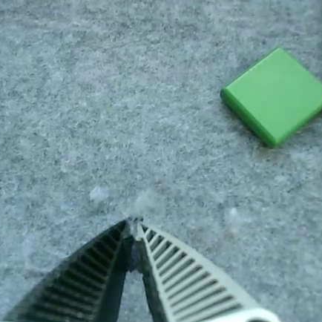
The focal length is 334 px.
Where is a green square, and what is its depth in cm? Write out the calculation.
Location: (277, 95)
Edges: (244, 122), (306, 70)
Apparent size = √((306 - 244)² + (122 - 70)²) = 81 px
Actual size ≈ 3.6 cm
Distance from the camera = focal length · actual size / apparent size = 334 · 3.6 / 81 = 14.8 cm
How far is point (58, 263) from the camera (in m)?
0.15
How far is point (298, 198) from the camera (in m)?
0.14
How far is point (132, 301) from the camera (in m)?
0.14
